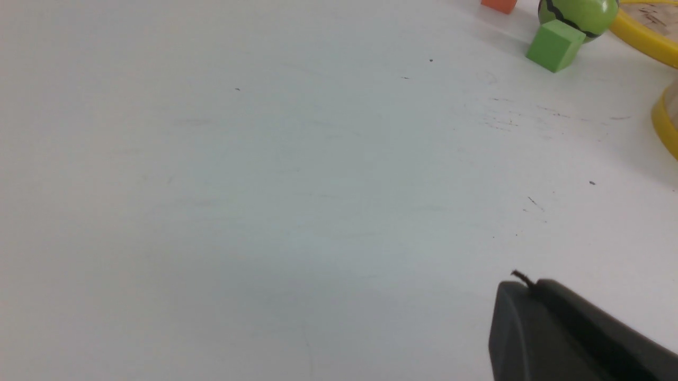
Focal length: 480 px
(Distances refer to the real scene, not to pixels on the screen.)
Q1. So how far is the spot at pixel (89,142) from the spot at pixel (534,259)? Roughly is fine.
A1. 271 millimeters

Q2. How far off is the spot at pixel (534,259) from whoever took this picture? Roughly is fine.
A2. 283 millimeters

Q3. Depth estimate for the spot at pixel (63,295), please. Roughly is fine.
A3. 213 millimeters

Q4. Depth estimate for the spot at pixel (645,23), please. Roughly is fine.
A4. 550 millimeters

Q5. Checking: how far is the spot at pixel (17,169) from my camera right now? Roughly is fine.
A5. 259 millimeters

Q6. depth from camera for the spot at pixel (531,49)
Roughly is fine.
A6. 472 millimeters

Q7. Say the depth of the spot at pixel (203,57). Roughly is fine.
A7. 369 millimeters

